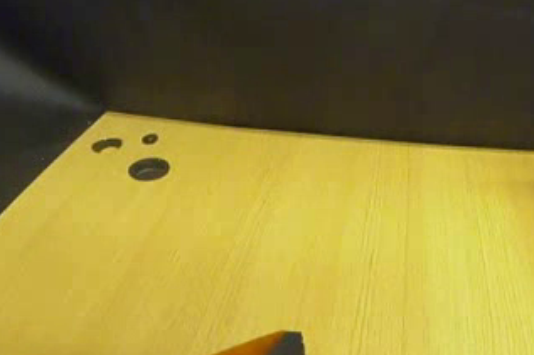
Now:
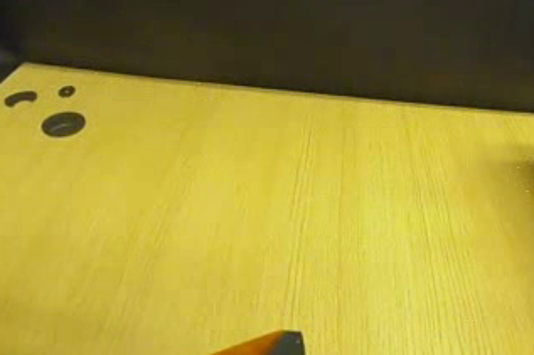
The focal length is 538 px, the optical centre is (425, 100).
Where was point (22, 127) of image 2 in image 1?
[109, 170]
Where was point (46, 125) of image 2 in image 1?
[132, 169]
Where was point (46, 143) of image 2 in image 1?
[132, 186]
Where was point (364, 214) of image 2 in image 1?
[428, 248]
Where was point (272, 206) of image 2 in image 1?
[343, 241]
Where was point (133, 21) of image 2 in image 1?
[212, 73]
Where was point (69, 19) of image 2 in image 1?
[151, 71]
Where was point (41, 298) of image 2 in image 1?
[131, 322]
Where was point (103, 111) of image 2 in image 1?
[185, 157]
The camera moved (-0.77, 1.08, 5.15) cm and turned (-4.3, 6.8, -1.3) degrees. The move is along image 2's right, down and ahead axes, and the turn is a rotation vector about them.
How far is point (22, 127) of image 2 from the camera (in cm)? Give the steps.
Match in image 1: (109, 170)
Lens distortion: too large to triangulate
Depth by eye ≈ 49.4 cm
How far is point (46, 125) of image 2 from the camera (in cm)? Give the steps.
Match in image 1: (132, 169)
Lens distortion: too large to triangulate
Depth by eye ≈ 50.8 cm
